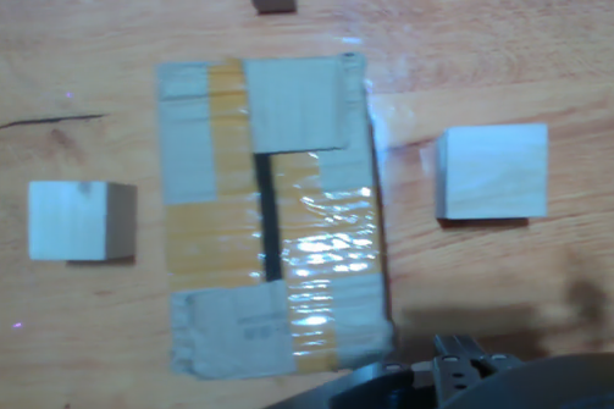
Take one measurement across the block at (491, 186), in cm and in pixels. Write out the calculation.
True size: about 5.6 cm
Opposite edges: (491, 126), (491, 219)
Size in pixels = 219 - 126 = 93 px
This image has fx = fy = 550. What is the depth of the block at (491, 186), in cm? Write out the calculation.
Distance from the camera = focal length * true size / size in pixels = 550 * 5.6 / 93 = 33.1 cm
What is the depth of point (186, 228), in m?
0.285
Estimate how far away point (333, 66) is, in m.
0.285
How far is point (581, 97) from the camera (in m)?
0.396
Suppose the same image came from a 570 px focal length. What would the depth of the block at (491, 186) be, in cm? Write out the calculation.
Distance from the camera = focal length * true size / size in pixels = 570 * 5.6 / 93 = 34.3 cm
